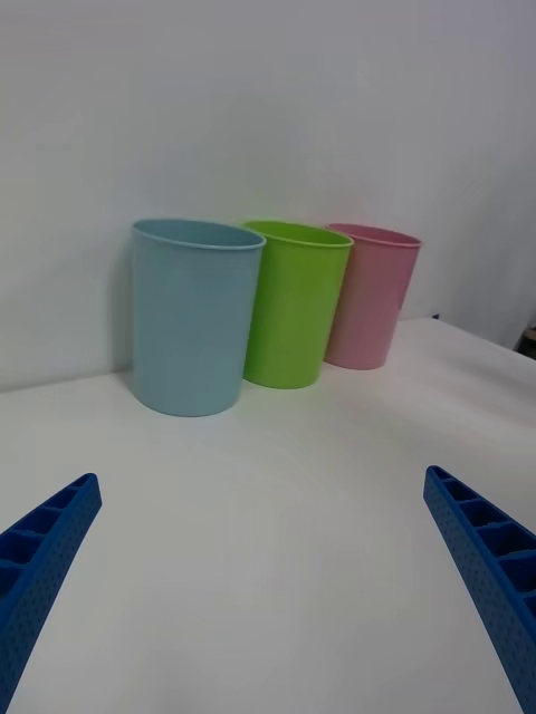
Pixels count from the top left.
light blue bin visible? True or false?
true
Distance of the surface at <31, 196> from the lens?
Roughly 0.474 m from the viewpoint.
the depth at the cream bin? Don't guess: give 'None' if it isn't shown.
None
